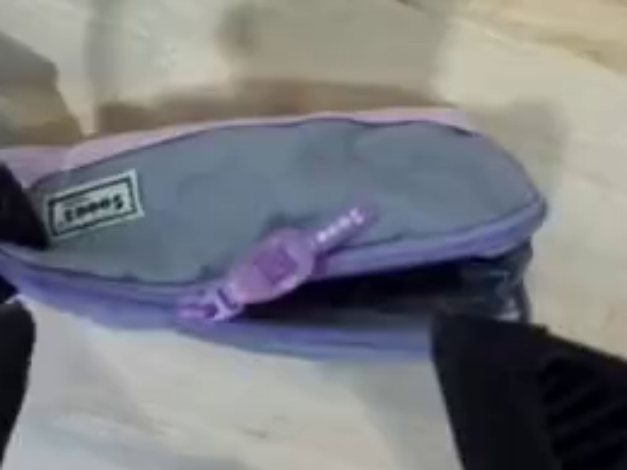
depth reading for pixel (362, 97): 37.6 centimeters
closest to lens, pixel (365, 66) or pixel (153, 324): pixel (153, 324)
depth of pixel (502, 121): 38.2 centimeters
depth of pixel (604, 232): 40.1 centimeters
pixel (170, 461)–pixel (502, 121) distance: 22.2 centimeters
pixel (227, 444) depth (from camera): 42.4 centimeters
